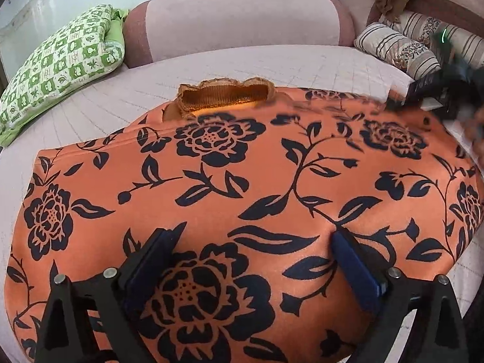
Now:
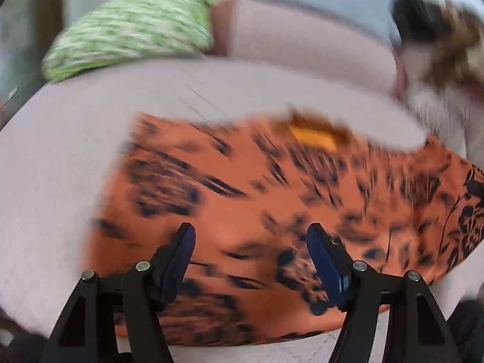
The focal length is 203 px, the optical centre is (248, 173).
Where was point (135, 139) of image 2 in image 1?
[35, 179]
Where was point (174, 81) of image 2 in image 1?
[92, 105]
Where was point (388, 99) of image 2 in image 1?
[339, 48]
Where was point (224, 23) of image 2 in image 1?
[138, 30]
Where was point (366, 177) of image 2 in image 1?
[299, 136]
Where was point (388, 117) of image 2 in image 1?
[340, 63]
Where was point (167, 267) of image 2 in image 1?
on the gripper
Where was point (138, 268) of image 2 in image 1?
on the gripper
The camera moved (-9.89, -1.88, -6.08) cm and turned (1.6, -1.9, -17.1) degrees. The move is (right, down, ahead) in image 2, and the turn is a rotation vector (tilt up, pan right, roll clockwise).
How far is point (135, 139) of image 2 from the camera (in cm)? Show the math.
Same point in image 1: (35, 179)
Lens distortion: too large to triangulate
Depth by eye ≈ 19.5 cm
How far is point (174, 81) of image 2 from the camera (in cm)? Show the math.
Same point in image 1: (92, 105)
Lens distortion: too large to triangulate
Depth by eye ≈ 37.8 cm
